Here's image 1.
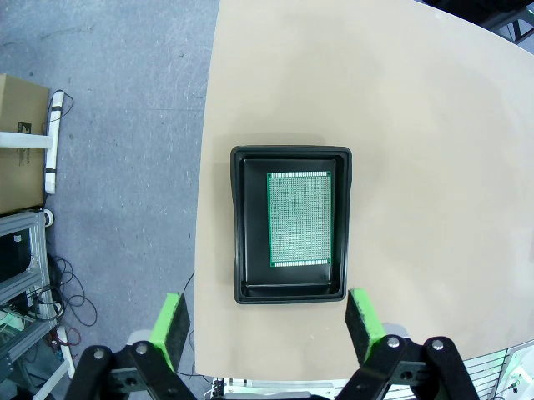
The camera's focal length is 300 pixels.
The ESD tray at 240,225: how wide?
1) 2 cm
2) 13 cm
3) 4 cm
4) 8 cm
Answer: 2
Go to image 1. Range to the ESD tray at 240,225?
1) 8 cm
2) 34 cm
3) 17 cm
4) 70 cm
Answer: 2
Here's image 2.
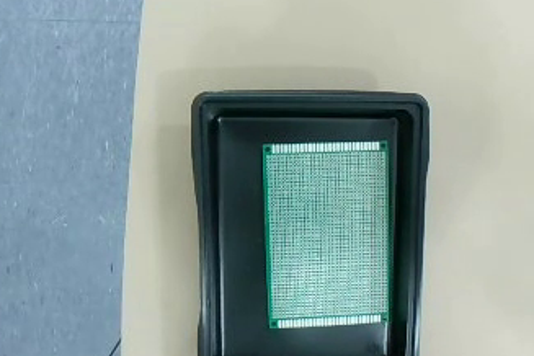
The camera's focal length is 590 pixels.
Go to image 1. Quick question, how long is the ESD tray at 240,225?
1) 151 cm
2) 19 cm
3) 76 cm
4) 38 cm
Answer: 2
